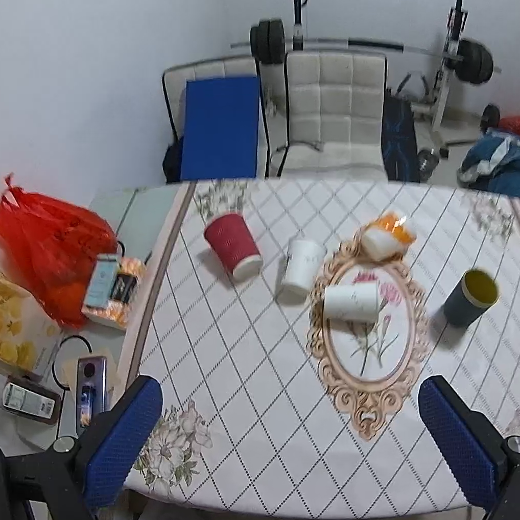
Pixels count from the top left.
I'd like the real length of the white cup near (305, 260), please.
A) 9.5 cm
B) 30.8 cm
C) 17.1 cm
A
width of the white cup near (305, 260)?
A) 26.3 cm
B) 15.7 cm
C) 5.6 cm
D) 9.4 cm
C
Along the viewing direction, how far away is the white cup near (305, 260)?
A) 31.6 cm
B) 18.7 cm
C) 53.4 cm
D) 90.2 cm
C
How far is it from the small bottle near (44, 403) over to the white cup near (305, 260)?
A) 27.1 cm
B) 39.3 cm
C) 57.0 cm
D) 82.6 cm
C
